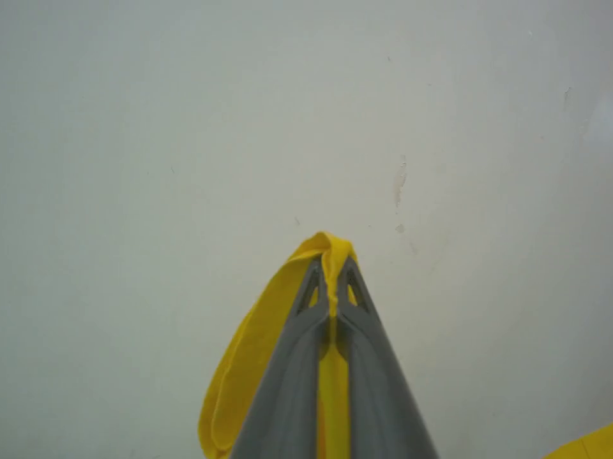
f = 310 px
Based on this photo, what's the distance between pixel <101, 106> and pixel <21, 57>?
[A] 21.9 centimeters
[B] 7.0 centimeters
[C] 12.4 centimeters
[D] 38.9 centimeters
C
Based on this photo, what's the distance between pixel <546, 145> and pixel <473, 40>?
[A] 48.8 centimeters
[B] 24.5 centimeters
B
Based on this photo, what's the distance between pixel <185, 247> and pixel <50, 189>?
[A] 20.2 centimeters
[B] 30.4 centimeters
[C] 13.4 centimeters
A
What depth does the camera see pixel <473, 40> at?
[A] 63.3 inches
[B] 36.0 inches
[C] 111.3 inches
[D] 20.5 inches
D
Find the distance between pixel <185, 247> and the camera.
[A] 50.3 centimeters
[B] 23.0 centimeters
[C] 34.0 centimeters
A
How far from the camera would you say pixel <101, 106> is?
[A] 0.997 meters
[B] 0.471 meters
B
